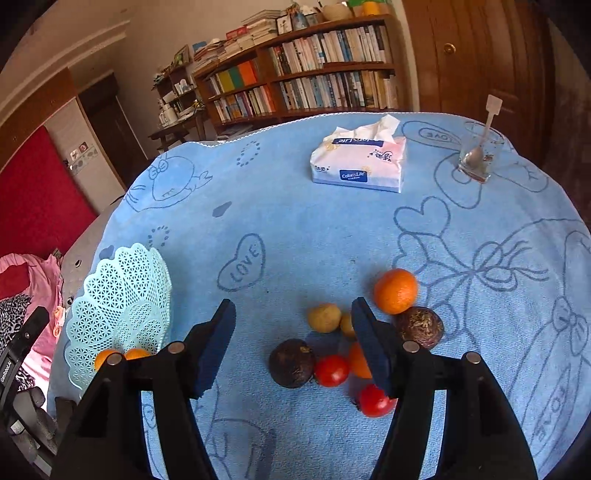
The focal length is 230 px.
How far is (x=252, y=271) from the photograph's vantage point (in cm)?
25.2

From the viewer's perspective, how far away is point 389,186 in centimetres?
26.8

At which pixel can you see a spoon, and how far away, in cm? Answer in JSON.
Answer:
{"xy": [474, 157], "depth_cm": 23.7}

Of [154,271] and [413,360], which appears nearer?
[413,360]

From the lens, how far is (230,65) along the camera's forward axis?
4.283 feet

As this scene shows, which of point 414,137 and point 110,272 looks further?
point 414,137

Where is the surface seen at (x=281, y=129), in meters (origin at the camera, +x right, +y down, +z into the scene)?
(-0.026, -0.246, 0.451)

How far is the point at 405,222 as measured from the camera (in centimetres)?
23.8

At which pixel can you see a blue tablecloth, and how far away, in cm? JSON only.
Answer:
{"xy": [296, 222], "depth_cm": 28.5}

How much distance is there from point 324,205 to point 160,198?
0.322m

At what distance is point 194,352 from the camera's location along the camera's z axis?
7.2 centimetres

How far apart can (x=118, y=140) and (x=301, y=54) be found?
5197mm

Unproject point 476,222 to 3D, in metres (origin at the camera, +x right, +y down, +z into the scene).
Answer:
(0.219, -0.025, 0.208)

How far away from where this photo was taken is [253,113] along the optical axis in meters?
1.563

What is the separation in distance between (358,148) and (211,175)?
0.310 metres

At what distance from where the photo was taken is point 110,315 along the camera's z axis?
0.798 ft

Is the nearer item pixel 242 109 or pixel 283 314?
pixel 283 314

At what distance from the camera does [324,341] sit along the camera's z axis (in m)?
0.182

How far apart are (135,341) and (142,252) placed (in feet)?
0.390
